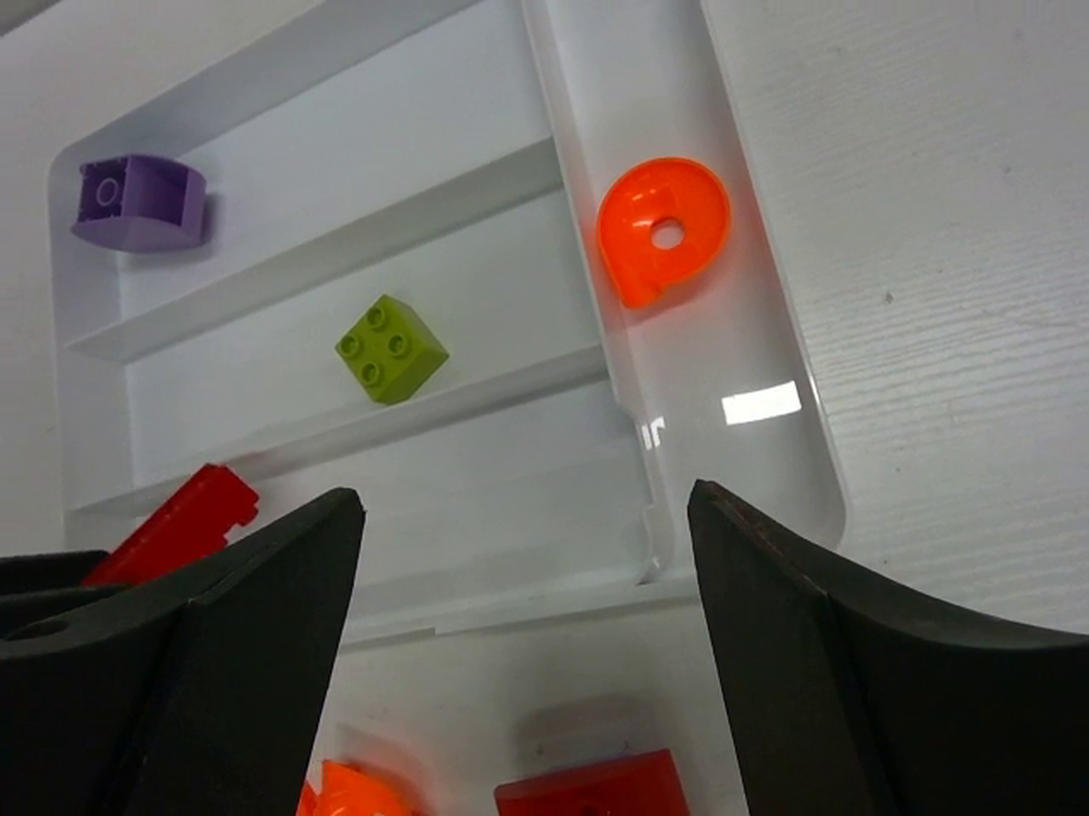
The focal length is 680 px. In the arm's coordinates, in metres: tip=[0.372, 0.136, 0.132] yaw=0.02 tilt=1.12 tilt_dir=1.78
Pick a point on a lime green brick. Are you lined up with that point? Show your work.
Lime green brick: pixel (392, 349)
Spot straight below the gripper: (637, 520)
Gap right in the picture ≈ -0.090 m
Gap up in the picture ≈ 0.068 m
Picture right, in the arm's axes = (cos(yaw), sin(yaw)) = (cos(0.02), sin(0.02)) = (1.000, 0.020)
Picture up, in the arm's axes = (-sin(yaw), cos(yaw)) = (-0.020, 1.000)
Move = gap right × picture right + gap up × picture up = -0.090 × (1.000, 0.020) + 0.068 × (-0.020, 1.000) = (-0.091, 0.066) m
Target = tip + move = (0.372, 0.136) + (-0.091, 0.066) = (0.281, 0.202) m
Length of the move = √((-0.091)² + 0.066²) = 0.112 m
Lined up (within 0.02 m)? 0.112 ≥ 0.02, so no
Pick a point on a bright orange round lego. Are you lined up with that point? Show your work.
Bright orange round lego: pixel (659, 194)
Spot straight below the gripper: (637, 520)
Gap right in the picture ≈ 0.018 m
Gap up in the picture ≈ 0.114 m
Picture right, in the arm's axes = (cos(yaw), sin(yaw)) = (cos(0.02), sin(0.02)) = (1.000, 0.020)
Picture up, in the arm's axes = (-sin(yaw), cos(yaw)) = (-0.020, 1.000)
Move = gap right × picture right + gap up × picture up = 0.018 × (1.000, 0.020) + 0.114 × (-0.020, 1.000) = (0.016, 0.114) m
Target = tip + move = (0.372, 0.136) + (0.016, 0.114) = (0.388, 0.250) m
Length of the move = √(0.016² + 0.114²) = 0.115 m
Lined up (within 0.02 m)? 0.115 ≥ 0.02, so no
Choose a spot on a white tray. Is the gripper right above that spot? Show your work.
White tray: pixel (376, 148)
Spot straight below the gripper: (637, 520)
Gap right in the picture ≈ -0.113 m
Gap up in the picture ≈ 0.170 m
Picture right, in the arm's axes = (cos(yaw), sin(yaw)) = (cos(0.02), sin(0.02)) = (1.000, 0.020)
Picture up, in the arm's axes = (-sin(yaw), cos(yaw)) = (-0.020, 1.000)
Move = gap right × picture right + gap up × picture up = -0.113 × (1.000, 0.020) + 0.170 × (-0.020, 1.000) = (-0.116, 0.168) m
Target = tip + move = (0.372, 0.136) + (-0.116, 0.168) = (0.256, 0.304) m
Length of the move = √((-0.116)² + 0.168²) = 0.204 m
Lined up (within 0.02 m)? 0.204 ≥ 0.02, so no
